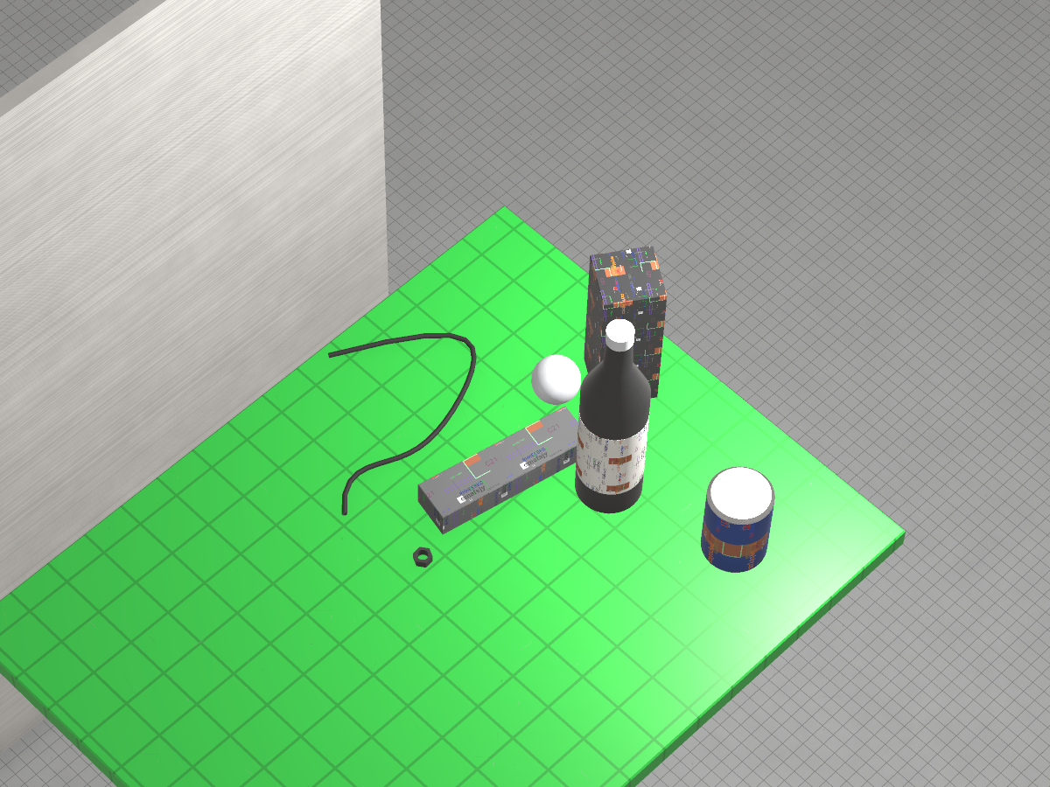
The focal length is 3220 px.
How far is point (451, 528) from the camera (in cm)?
356.1
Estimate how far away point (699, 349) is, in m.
4.629
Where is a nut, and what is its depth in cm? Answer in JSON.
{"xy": [421, 552], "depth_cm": 354.1}
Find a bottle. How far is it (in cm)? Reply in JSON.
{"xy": [612, 426], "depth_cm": 343.4}
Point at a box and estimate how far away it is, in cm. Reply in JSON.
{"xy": [629, 300], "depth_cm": 349.7}
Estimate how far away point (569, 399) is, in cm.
363.5
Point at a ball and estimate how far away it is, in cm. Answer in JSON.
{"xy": [556, 379], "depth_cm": 361.7}
